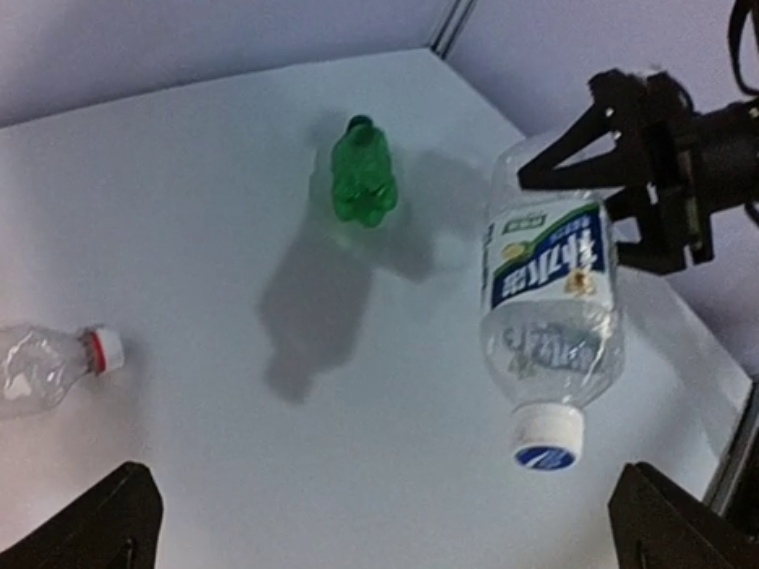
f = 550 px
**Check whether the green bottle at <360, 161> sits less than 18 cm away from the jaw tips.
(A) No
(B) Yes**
(A)

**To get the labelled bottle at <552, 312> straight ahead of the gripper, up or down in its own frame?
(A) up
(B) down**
(B)

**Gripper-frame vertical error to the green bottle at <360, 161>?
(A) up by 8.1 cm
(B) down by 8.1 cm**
(B)

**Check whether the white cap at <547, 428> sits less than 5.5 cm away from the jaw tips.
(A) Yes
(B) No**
(B)

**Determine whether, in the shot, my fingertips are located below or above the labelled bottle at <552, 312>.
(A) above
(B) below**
(B)

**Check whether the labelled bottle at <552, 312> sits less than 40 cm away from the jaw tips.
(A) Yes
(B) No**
(A)

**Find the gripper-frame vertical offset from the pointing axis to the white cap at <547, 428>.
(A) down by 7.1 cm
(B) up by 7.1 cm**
(A)

